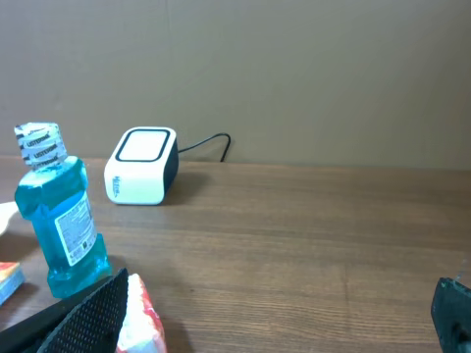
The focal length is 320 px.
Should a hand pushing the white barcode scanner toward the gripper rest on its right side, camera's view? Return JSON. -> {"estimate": "no"}
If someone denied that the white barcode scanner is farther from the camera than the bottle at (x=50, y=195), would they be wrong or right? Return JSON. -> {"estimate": "wrong"}
